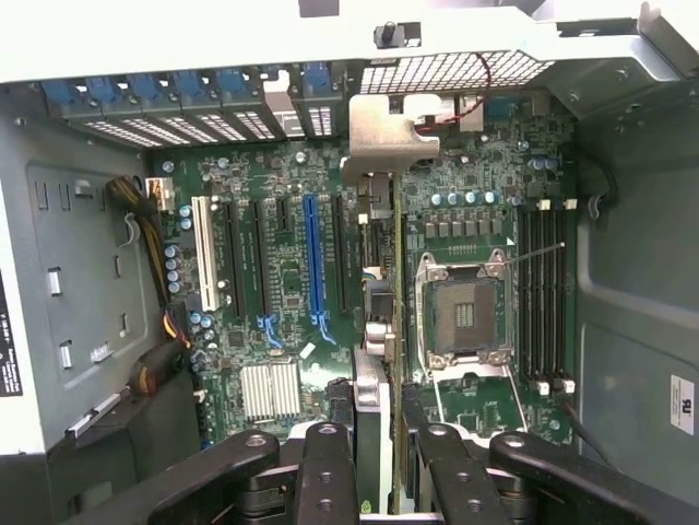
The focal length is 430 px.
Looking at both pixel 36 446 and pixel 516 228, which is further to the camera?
pixel 516 228

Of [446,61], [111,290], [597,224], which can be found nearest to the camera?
[446,61]

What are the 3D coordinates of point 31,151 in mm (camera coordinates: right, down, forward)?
(-151, -55, 202)

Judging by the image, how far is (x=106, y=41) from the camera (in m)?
0.17

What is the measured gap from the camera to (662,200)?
24.9 cm

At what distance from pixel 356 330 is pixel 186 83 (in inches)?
8.35

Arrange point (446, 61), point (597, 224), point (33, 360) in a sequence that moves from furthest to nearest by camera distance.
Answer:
point (597, 224)
point (446, 61)
point (33, 360)

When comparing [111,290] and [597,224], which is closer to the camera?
[111,290]

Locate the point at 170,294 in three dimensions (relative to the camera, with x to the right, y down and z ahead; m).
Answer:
(-0.138, 0.021, 0.334)

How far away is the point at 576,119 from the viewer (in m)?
0.33

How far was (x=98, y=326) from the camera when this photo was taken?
25.2cm

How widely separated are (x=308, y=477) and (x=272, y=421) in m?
0.28

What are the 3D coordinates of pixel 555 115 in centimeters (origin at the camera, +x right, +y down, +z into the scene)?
(15.8, -11.7, 32.6)

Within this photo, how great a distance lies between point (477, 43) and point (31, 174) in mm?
211

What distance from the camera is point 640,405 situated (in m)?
0.28

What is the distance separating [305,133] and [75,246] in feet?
0.54

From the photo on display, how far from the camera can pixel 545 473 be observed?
0.09 metres

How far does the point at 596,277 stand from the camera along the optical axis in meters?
0.32

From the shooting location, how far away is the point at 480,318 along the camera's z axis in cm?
34.1

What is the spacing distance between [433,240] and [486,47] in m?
0.17

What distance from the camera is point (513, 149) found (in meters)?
0.33

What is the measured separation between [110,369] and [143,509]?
212 mm

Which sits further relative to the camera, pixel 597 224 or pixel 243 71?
pixel 597 224
